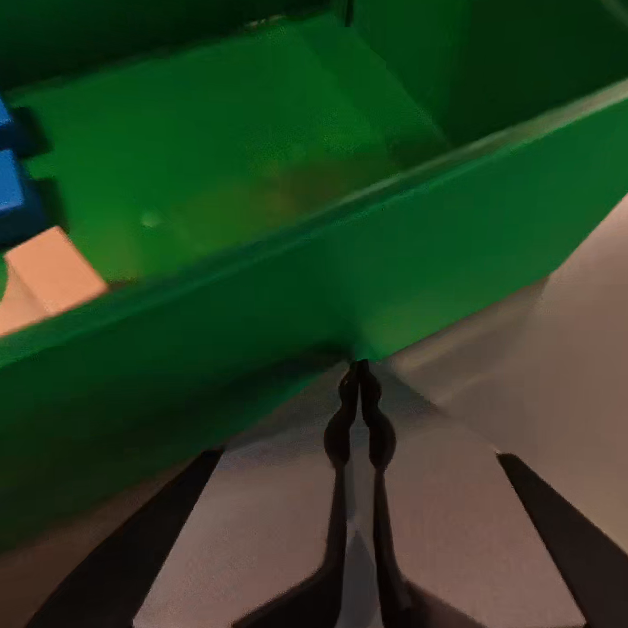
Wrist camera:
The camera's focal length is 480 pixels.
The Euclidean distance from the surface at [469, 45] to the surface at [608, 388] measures 142 mm.
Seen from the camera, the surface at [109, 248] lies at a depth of 199 mm.
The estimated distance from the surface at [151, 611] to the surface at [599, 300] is 195 mm.
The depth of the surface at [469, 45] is 203 mm.
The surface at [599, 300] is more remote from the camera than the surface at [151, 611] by 129 mm.
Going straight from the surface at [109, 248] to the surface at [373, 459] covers 140 mm.
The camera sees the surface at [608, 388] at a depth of 169 mm.
